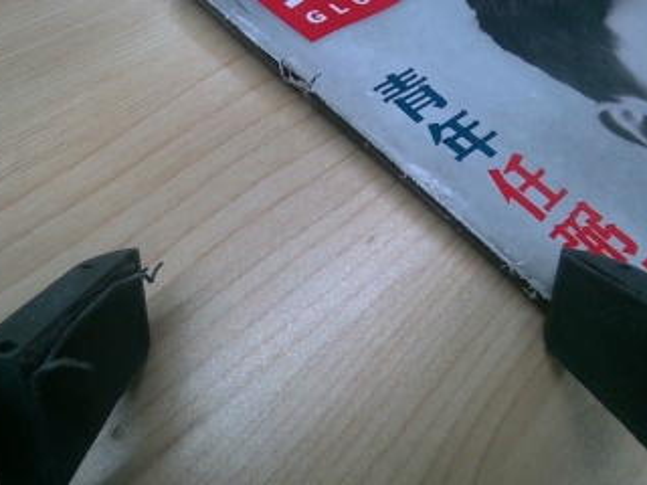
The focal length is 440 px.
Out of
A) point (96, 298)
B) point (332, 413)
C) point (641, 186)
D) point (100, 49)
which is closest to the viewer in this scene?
point (96, 298)

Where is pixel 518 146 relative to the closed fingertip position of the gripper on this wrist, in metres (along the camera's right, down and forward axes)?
(0.048, -0.033, 0.006)

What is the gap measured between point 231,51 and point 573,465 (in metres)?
0.140

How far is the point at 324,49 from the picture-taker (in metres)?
0.132

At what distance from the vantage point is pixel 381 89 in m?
0.126

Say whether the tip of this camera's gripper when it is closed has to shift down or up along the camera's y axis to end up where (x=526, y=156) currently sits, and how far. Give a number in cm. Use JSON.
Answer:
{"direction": "up", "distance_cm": 3.0}

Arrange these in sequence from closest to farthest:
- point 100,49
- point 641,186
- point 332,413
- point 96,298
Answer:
1. point 96,298
2. point 332,413
3. point 641,186
4. point 100,49

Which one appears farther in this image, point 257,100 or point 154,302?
point 257,100

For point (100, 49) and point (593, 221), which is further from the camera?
point (100, 49)

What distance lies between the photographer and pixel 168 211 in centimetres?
11.1

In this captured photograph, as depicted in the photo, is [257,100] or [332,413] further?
[257,100]

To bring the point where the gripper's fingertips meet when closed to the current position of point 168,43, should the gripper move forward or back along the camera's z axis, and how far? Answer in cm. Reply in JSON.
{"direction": "forward", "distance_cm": 2.5}

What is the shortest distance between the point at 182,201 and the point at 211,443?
2.33 inches

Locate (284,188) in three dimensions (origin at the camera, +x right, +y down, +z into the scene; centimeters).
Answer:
(-1.1, -1.4, 11.6)

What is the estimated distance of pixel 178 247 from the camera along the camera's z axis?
107 millimetres

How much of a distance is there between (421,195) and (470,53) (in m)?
0.053

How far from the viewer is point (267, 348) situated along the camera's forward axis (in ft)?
0.318

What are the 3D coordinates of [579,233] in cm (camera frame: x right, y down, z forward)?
(6.2, -0.2, 10.8)

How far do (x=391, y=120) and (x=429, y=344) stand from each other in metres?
0.061

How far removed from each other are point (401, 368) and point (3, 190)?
0.111 meters

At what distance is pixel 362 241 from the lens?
11.0 centimetres

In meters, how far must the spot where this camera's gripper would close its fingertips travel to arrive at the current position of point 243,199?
0.031

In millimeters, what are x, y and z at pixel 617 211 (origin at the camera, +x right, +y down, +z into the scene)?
(73, -8, 112)

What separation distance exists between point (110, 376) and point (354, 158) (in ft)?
0.264

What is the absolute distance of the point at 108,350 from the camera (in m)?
0.070

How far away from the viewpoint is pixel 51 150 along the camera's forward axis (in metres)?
0.118

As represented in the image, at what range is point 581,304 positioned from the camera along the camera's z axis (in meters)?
0.080
